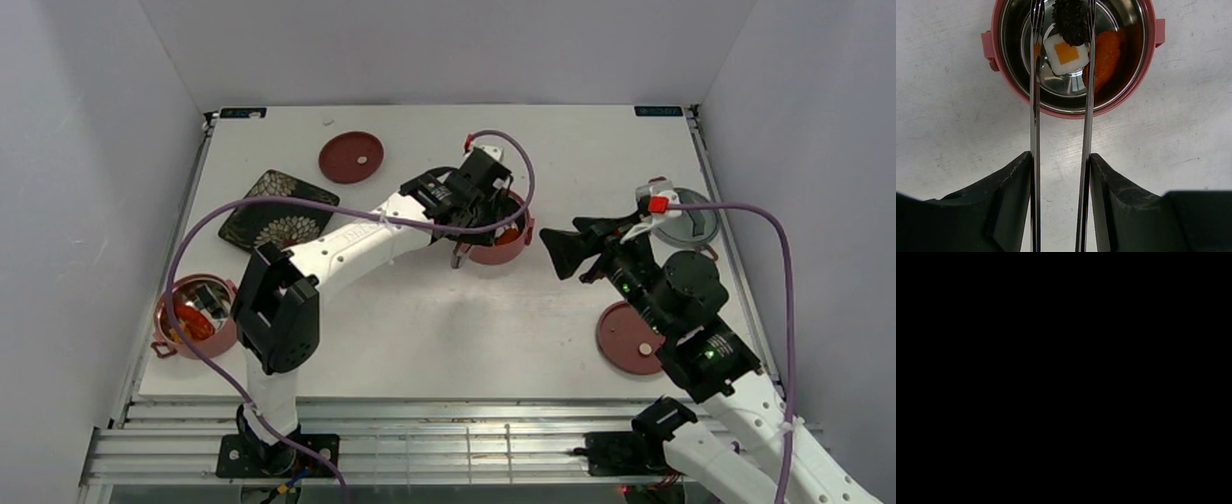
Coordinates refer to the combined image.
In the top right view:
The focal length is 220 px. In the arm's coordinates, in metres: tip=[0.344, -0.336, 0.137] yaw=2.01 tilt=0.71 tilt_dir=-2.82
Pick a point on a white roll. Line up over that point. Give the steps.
White roll: at (1066, 53)
Where the gripper would land: (1055, 128)
Offset right in the picture: about 0.012 m
Offset up in the picture: about 0.084 m
Picture right, in the arm's axes = (cos(yaw), sin(yaw)) = (cos(2.01), sin(2.01)) = (-0.425, 0.905)
Picture up, in the arm's axes = (-sin(yaw), cos(yaw)) = (-0.905, -0.425)
Move = offset right * picture right + offset up * picture up = 0.012 * (-0.425, 0.905) + 0.084 * (-0.905, -0.425) = (-0.081, -0.025) m
Target = tip + move = (0.344, -0.336) + (-0.081, -0.025) = (0.263, -0.361) m
Length of the move = sqrt((-0.081)^2 + (-0.025)^2) = 0.085 m
Lined up already (within 0.02 m)? 0.085 >= 0.02, so no
